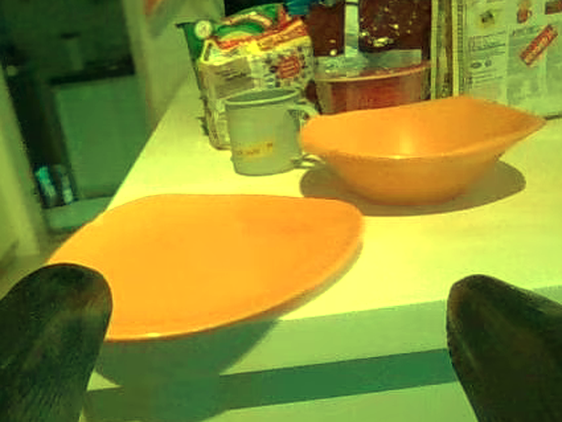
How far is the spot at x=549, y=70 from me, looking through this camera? 61.7 centimetres
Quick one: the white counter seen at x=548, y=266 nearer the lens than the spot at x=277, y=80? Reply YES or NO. YES
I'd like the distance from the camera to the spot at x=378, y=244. 37.7 centimetres
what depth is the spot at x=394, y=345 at 31.2 centimetres
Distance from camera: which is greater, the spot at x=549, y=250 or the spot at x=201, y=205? the spot at x=201, y=205
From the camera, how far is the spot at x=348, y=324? 30.4 centimetres
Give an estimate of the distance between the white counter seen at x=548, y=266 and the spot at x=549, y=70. 36.9 centimetres
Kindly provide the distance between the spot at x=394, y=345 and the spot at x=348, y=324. 3.2 centimetres
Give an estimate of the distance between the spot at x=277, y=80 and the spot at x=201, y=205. 26.4 centimetres
